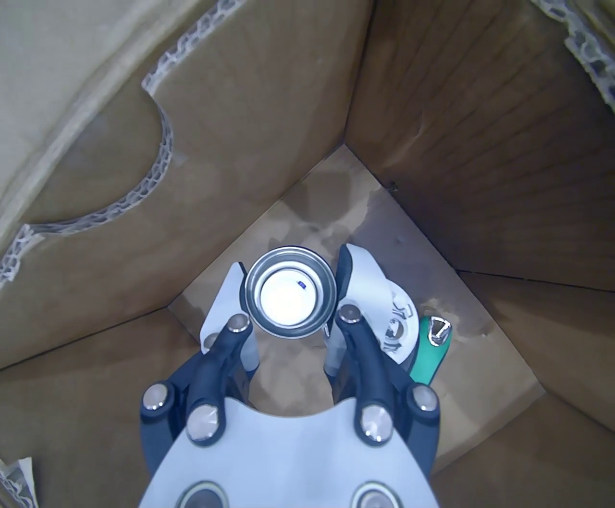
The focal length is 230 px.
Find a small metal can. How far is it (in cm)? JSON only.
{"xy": [291, 293], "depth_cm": 10.1}
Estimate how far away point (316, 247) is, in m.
0.202
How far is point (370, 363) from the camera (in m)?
0.069
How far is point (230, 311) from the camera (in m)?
0.093
